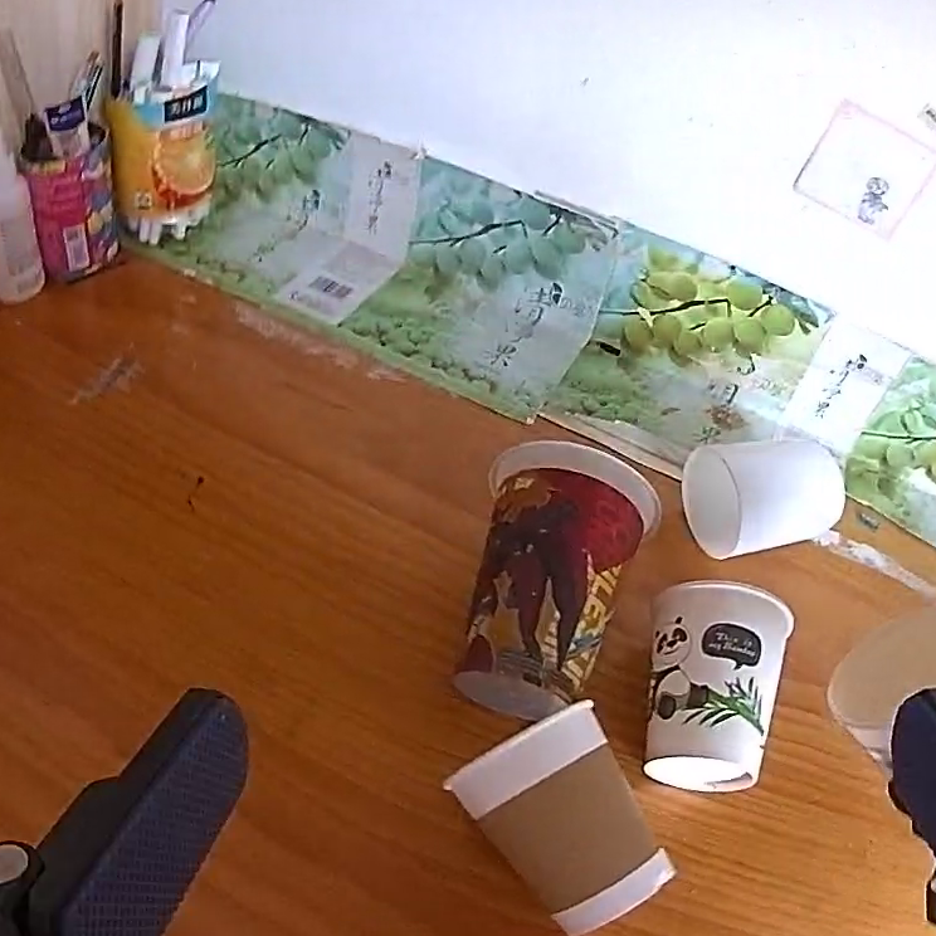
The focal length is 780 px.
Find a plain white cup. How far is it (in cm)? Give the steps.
Location: (773, 492)
Opposite edges: (759, 444), (768, 548)
Apparent span = sqrt((768 - 759)^2 + (548 - 444)^2) = 104 px
Physical span: about 6.0 cm
Distance from the camera = focal length * physical span / apparent span = 780 * 6.0 / 104 = 45.0 cm
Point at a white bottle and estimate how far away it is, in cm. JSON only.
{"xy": [4, 191], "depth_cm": 39.8}
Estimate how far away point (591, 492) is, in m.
0.36
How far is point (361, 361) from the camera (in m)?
0.50
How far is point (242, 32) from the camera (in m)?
0.48
